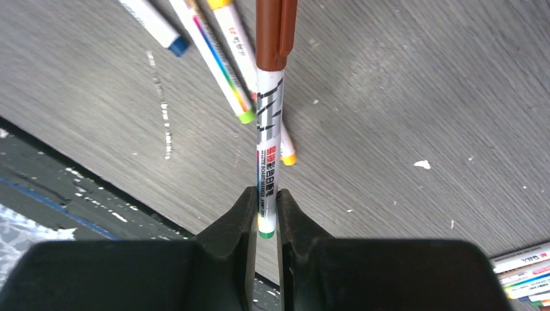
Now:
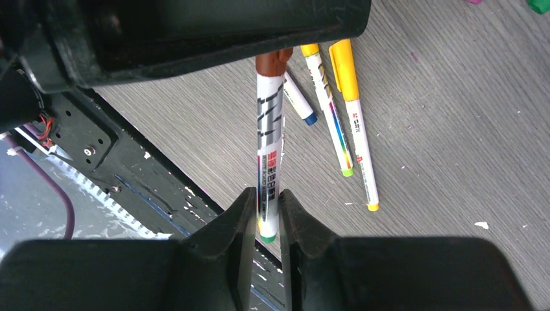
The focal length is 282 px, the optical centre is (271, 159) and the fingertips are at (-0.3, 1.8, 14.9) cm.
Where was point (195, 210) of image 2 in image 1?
[91, 195]
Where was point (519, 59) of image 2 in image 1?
out of view
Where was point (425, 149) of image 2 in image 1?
[338, 73]
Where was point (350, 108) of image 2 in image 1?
[222, 20]
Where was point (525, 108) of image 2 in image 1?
out of view
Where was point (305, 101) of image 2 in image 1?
[166, 22]
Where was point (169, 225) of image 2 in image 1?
[66, 218]
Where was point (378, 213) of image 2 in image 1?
[299, 167]
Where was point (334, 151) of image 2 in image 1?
[221, 90]
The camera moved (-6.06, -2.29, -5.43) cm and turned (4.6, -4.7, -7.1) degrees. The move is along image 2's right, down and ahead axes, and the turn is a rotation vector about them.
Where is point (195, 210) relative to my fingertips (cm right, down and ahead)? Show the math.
Match in image 1: (91, 195)
Lens distortion: small
Corrected for the turn = (91, 195) rotated by (-4.6, 4.7, 7.1) degrees = (116, 196)
Parallax in x = 116 - 195 = -79 px
Pixels from centre = 116 - 271 = -155 px
Depth = (focal length × move right - pixels from centre × move ahead) / parallax = (282 × (-6.06) - (-155) × (-5.43)) / (-79) = (-1708.92 - 841.65) / (-79) = -2550.57 / (-79) = 32.3 cm
Right of the camera = (x - centre x) × depth / focal length = (195 - 271) × 32.3 / 282 = -8.7 cm
Down from the camera = (y - centre y) × depth / focal length = (210 - 159) × 32.3 / 282 = 5.8 cm
Offset = (right, down, depth) - fingertips = (-8.7, 5.8, 32.3) - (-0.3, 1.8, 14.9) = (-8.4, 4.0, 17.4) cm
Is that point where the fingertips would close? no
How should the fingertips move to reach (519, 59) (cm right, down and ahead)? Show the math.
Match in image 1: out of view, so can't triangulate
Depth ≈ 16.5 cm
Right of the camera ≈ 14.7 cm
Down from the camera ≈ -5.9 cm
Offset = (right, down, depth) - fingertips = (14.7, -5.9, 16.5) - (-0.3, 1.8, 14.9) = (15.0, -7.7, 1.6) cm
Is that point where the fingertips would close? no
